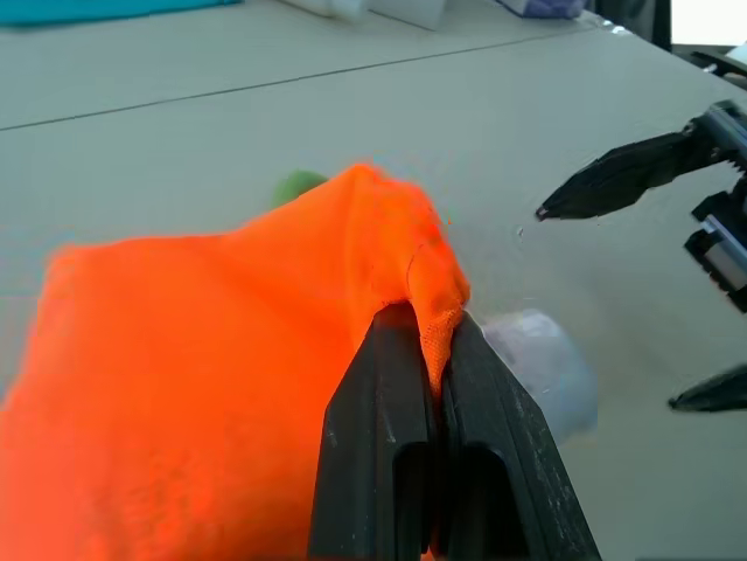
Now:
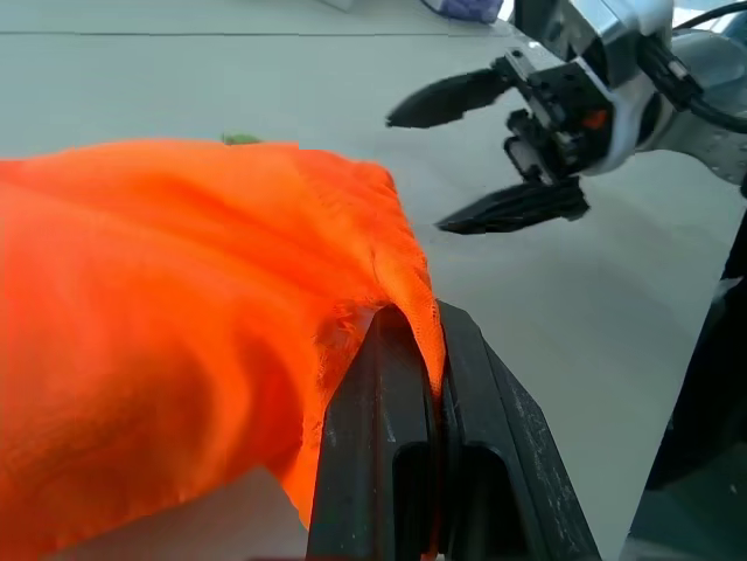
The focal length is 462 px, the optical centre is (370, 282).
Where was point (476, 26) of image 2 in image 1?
[562, 23]
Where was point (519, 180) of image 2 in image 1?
hidden
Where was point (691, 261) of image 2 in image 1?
out of view
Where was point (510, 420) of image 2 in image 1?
on the gripper
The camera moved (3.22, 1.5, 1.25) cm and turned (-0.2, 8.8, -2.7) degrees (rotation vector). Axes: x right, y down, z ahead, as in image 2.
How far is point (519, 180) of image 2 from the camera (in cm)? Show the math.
Same point in image 1: hidden, so can't triangulate
Depth by eye: about 33.9 cm
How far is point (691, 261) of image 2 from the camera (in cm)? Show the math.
Same point in image 1: out of view, so can't triangulate
Depth by eye: about 37.5 cm
